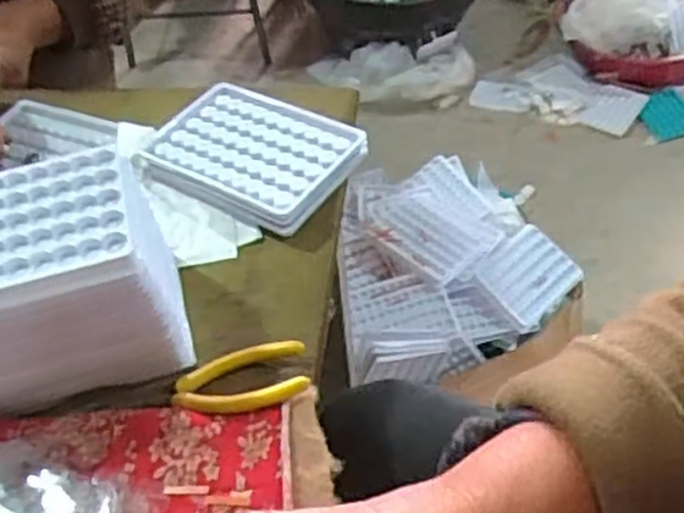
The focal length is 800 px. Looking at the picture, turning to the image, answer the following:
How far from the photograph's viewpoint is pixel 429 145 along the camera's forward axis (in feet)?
5.47

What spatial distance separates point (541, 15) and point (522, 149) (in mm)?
462

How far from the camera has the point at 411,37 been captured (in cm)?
172.0

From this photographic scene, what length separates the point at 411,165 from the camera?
1.65 meters

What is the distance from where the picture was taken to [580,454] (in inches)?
10.65

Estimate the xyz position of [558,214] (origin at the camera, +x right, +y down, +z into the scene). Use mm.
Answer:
(398, -78, 1498)

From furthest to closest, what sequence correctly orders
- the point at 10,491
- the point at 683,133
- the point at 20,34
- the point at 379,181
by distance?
1. the point at 683,133
2. the point at 379,181
3. the point at 20,34
4. the point at 10,491

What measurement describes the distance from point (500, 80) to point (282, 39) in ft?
1.75

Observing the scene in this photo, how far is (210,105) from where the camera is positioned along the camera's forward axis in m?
0.56

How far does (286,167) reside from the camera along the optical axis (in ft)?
1.69

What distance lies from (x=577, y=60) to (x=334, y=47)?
52.5 centimetres

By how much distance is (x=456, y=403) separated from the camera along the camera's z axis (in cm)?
48.6

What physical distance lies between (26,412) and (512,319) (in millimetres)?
646

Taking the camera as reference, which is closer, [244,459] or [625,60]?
[244,459]

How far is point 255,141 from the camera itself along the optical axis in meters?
0.54

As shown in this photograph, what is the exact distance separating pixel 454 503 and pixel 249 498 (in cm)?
13.6

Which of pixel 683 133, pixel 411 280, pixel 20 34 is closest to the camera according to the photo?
pixel 20 34

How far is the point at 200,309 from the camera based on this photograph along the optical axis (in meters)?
0.47

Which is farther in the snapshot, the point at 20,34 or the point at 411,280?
the point at 411,280

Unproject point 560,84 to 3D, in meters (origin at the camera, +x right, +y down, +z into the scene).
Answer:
(0.464, -0.366, 1.735)

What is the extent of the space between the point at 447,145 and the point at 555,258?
0.73 meters

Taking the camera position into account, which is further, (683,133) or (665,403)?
(683,133)

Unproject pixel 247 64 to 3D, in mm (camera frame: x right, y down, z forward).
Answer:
(-225, -458, 1906)
